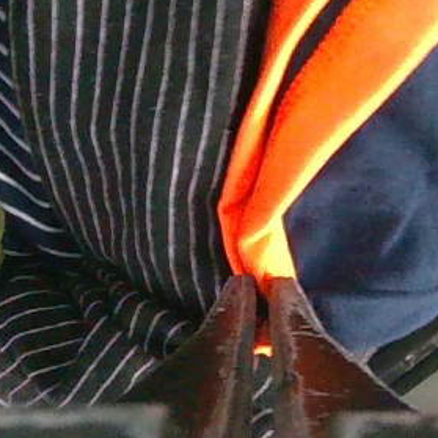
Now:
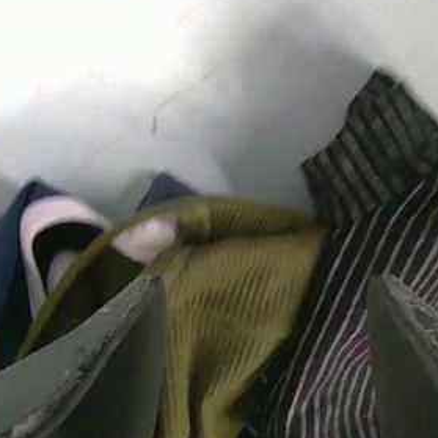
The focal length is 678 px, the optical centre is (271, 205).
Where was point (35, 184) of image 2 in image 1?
out of view
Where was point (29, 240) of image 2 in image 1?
out of view
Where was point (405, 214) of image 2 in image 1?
out of view
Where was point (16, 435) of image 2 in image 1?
on the gripper
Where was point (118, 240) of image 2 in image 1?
out of view
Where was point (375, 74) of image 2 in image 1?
out of view
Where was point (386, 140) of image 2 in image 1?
out of view
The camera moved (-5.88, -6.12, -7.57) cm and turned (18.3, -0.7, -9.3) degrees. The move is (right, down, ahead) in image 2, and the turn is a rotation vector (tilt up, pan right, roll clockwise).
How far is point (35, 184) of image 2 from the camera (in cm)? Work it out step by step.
In image 1: out of view, so can't triangulate
Depth by eye ~ 20.6 cm
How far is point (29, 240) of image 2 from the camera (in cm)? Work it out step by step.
In image 1: out of view, so can't triangulate
Depth by eye ~ 19.8 cm
